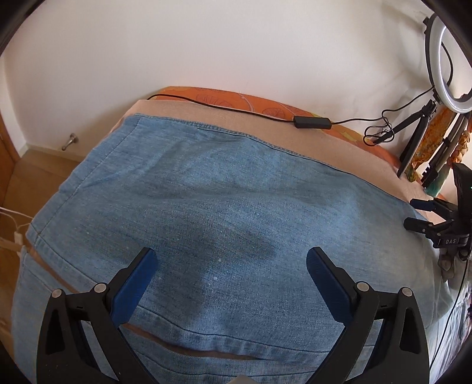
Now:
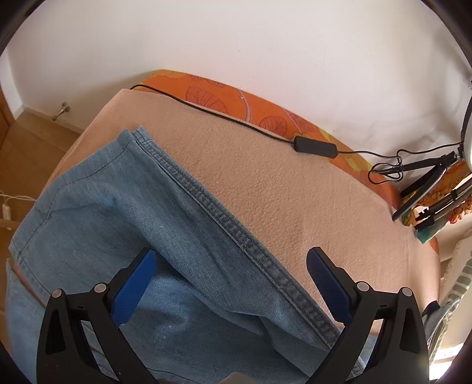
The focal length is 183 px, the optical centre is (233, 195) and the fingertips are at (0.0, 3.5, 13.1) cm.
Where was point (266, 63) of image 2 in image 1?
[256, 66]
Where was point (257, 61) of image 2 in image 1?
[249, 66]
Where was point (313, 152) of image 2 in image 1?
[311, 126]
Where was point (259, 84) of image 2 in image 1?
[254, 85]
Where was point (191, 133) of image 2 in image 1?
[209, 121]
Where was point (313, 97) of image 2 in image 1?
[300, 87]
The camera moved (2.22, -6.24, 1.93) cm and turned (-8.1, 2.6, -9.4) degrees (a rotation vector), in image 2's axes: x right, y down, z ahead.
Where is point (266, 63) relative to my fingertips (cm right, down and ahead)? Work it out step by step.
In image 1: (256, 66)
Lens distortion: too large to triangulate
Depth by eye ≈ 22.0 cm
Right of the camera ≈ 5.1 cm
Down from the camera ≈ -20.1 cm
Offset = (right, down, depth) - fingertips = (5.1, -20.1, 22.0) - (0.0, 3.5, 13.1) = (5.1, -23.6, 8.9) cm
Would the fingertips close on that exact spot? no
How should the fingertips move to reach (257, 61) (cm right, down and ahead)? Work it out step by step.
In image 1: (249, 66)
Lens distortion: too large to triangulate
Depth by eye ≈ 22.2 cm
Right of the camera ≈ 3.7 cm
Down from the camera ≈ -20.6 cm
Offset = (right, down, depth) - fingertips = (3.7, -20.6, 22.2) - (0.0, 3.5, 13.1) = (3.7, -24.1, 9.1) cm
Would the fingertips close on that exact spot? no
